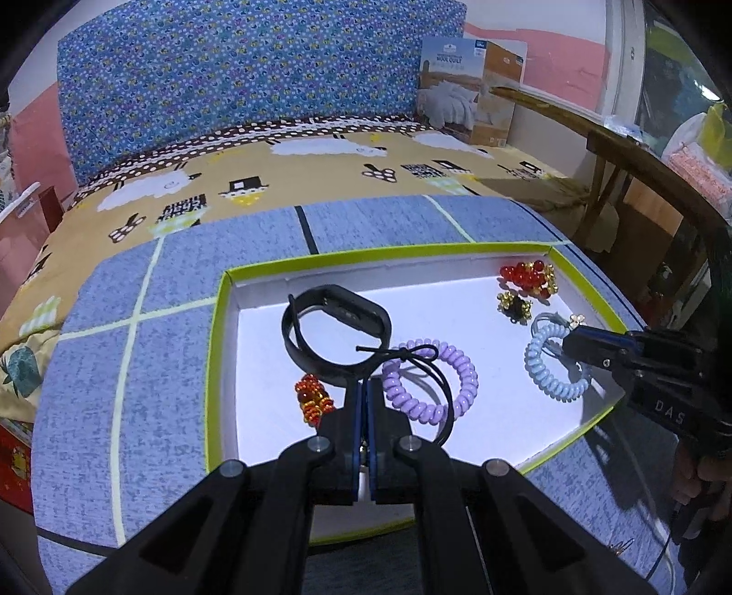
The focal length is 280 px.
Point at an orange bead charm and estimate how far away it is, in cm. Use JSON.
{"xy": [312, 399], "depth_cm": 13.0}
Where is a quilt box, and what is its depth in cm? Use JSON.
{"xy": [471, 92], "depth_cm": 82.7}
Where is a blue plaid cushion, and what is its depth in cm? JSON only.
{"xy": [137, 366], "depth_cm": 14.1}
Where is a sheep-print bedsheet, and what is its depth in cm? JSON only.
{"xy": [320, 165], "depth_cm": 60.9}
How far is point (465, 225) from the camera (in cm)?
28.3
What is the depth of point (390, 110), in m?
1.131
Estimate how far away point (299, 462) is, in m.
0.067
